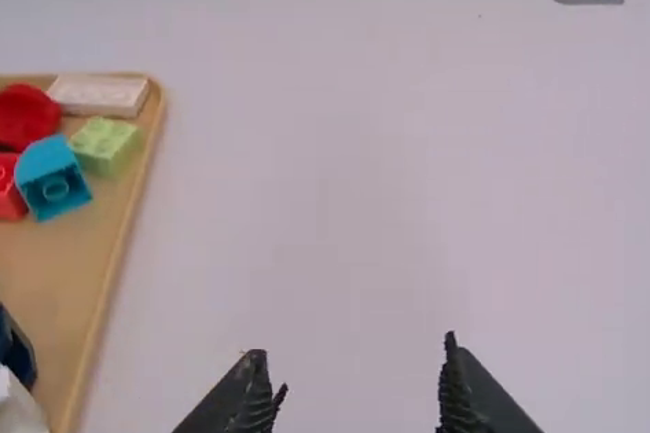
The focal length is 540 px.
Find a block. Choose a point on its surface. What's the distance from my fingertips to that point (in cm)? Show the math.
Where the fingertips would meet: pixel (352, 378), depth ≈ 9.5 cm
Block: pixel (50, 179), depth ≈ 28.9 cm
Ahead = object depth - fingertip depth = 28.9 - 9.5 = 19.4 cm
Right of the fingertips ≈ -16.3 cm
Down from the fingertips ≈ -3.7 cm
Total distance = √(ahead² + right² + down²) = √(19.4² + (-16.3)² + (-3.7)²) = 25.6 cm
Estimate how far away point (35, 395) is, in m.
0.23
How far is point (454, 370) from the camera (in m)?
0.09
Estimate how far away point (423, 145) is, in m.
0.35
